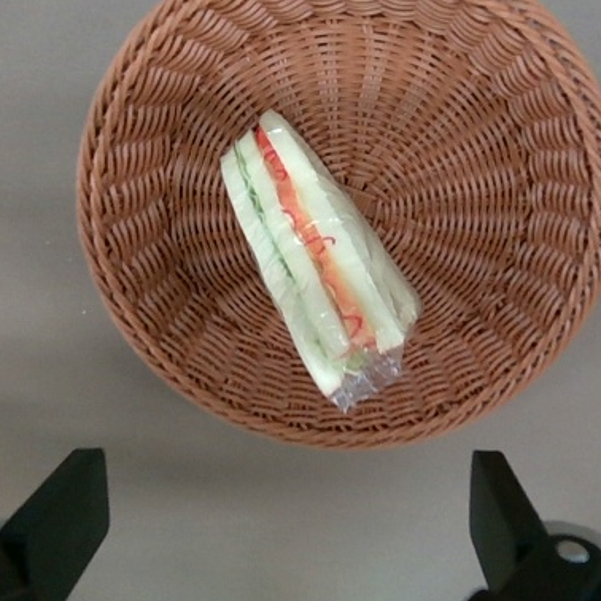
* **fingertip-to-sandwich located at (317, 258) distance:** 15 cm
